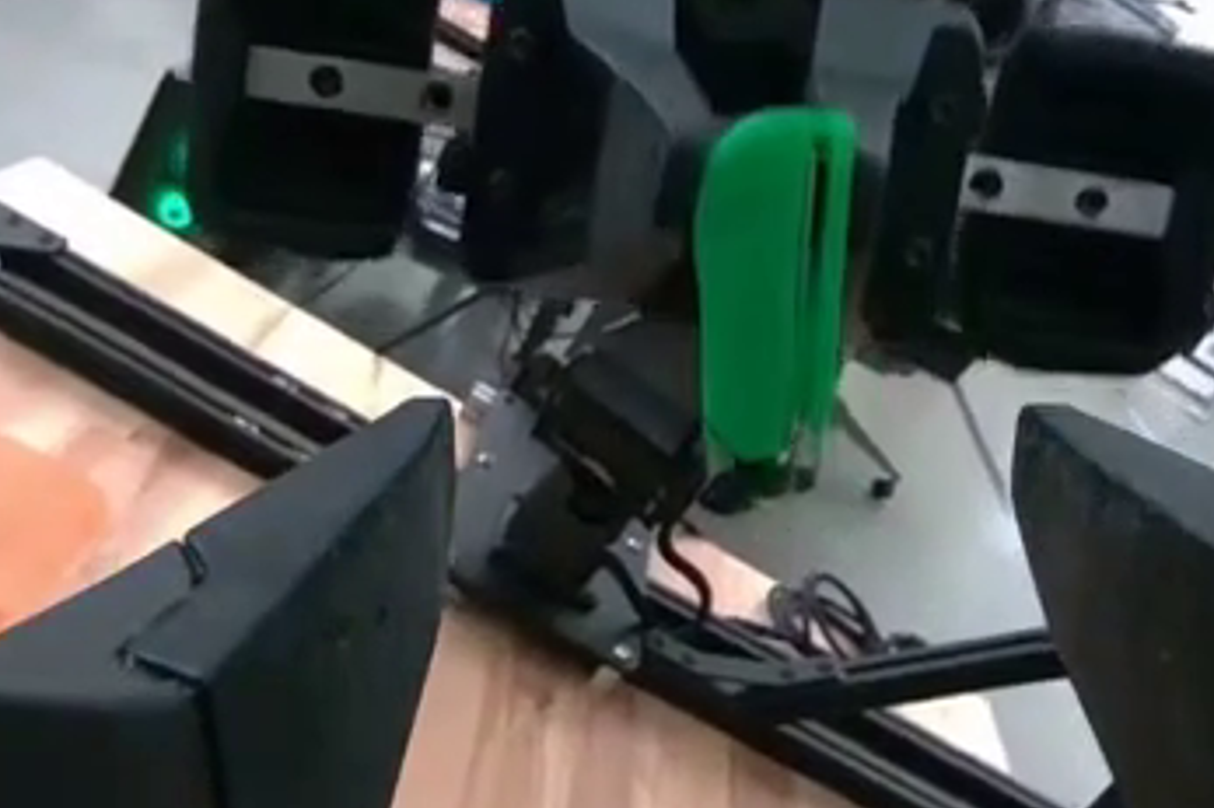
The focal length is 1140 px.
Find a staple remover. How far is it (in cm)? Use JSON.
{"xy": [781, 299], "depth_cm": 12.3}
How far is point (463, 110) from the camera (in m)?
0.20
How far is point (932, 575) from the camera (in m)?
3.04
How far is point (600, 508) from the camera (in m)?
0.59
